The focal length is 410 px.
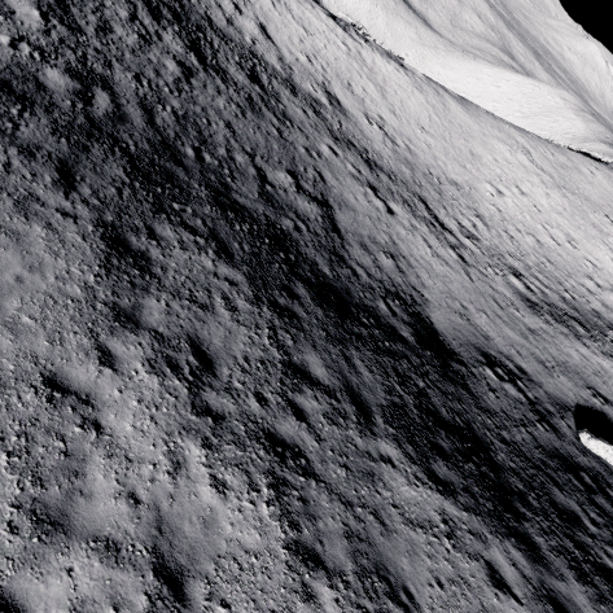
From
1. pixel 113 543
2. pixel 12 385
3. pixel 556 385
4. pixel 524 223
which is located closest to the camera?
pixel 113 543

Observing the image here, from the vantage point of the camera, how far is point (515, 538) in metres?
9.42

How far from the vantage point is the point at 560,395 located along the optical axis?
16330mm

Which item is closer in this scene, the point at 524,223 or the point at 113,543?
the point at 113,543

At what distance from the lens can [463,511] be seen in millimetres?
9271

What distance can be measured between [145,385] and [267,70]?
22.7 meters

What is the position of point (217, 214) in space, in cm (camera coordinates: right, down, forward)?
(-279, -279, 1293)

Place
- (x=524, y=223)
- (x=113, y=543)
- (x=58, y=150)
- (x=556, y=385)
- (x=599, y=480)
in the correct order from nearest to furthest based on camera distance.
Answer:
(x=113, y=543) → (x=58, y=150) → (x=599, y=480) → (x=556, y=385) → (x=524, y=223)

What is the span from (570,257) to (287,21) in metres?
26.0

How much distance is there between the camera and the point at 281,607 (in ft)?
19.8

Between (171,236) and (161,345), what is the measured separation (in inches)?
147

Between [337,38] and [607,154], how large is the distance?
55.2 metres

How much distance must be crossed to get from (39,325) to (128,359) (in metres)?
1.65

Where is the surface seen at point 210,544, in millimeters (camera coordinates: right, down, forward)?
(-1521, 3772, 6182)

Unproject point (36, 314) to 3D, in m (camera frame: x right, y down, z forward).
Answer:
(-4.99, 0.16, 7.41)

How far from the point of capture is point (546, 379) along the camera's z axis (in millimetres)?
16913

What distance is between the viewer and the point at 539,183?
37114mm

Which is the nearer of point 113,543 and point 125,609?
point 125,609

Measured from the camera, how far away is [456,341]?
15.7m

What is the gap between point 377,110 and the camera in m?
31.5

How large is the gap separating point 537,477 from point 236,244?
10.9 metres

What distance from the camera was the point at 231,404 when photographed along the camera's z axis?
8265 millimetres
